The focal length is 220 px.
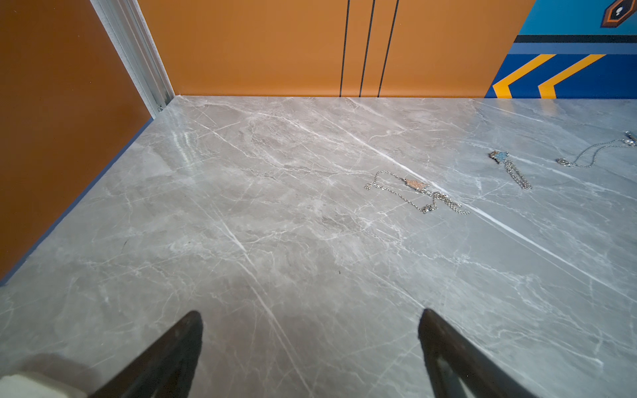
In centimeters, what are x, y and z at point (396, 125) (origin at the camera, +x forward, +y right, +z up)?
(32.8, 12.5, 9.6)

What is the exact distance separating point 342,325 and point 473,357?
3.99 inches

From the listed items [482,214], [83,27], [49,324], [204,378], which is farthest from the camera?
[83,27]

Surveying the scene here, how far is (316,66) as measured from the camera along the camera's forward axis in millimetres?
395

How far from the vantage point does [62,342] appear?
0.15 metres

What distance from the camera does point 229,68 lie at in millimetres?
399

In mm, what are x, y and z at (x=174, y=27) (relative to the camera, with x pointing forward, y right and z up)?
(358, -220, 252)

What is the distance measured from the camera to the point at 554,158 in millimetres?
279

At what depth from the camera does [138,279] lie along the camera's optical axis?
0.18 metres

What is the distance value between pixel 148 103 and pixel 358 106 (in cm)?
37.5

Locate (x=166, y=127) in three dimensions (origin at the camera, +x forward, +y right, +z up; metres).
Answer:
(0.326, -0.212, 0.092)

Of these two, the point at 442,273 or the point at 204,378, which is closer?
the point at 204,378

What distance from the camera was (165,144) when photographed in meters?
0.30

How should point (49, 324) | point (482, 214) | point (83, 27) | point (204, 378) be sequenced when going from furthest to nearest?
point (83, 27) → point (482, 214) → point (49, 324) → point (204, 378)

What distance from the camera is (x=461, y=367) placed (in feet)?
0.24

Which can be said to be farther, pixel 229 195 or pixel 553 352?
pixel 229 195

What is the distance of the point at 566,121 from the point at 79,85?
68.7 cm

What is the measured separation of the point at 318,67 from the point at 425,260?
346 millimetres

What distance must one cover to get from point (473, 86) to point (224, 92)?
1.544 feet

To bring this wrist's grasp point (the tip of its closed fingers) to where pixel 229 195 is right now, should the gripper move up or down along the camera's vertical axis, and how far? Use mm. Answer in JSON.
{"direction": "up", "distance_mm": 50}

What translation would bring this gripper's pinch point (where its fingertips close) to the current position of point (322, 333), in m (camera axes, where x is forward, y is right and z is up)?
(0.059, 0.008, -0.039)

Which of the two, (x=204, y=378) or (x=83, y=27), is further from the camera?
(x=83, y=27)

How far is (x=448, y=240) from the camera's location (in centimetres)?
20.2

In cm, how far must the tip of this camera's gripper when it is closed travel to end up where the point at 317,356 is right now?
7.0

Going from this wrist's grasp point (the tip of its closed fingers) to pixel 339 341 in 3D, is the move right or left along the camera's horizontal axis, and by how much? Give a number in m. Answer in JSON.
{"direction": "right", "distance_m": 0.019}

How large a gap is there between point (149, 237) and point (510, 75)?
593mm

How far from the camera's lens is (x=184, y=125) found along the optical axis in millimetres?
330
